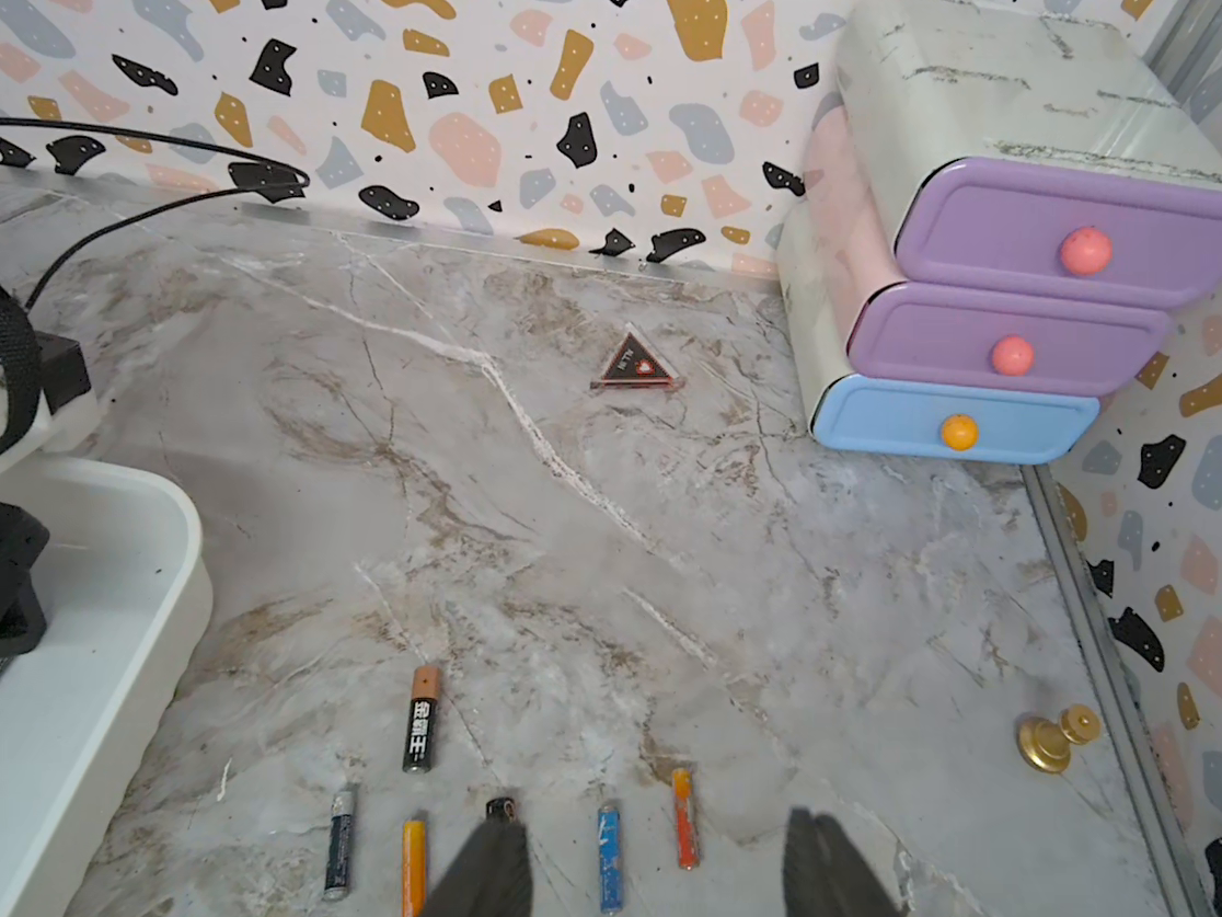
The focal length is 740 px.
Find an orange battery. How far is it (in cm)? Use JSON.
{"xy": [686, 805], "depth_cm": 37.4}
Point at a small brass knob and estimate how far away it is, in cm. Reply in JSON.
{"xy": [1042, 736], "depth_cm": 41.8}
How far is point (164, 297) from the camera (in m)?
0.530
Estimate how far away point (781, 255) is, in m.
0.630
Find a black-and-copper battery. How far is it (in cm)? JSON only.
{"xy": [429, 673], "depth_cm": 39.1}
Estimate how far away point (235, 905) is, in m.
0.328
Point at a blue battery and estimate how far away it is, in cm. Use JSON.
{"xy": [604, 824], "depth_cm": 36.4}
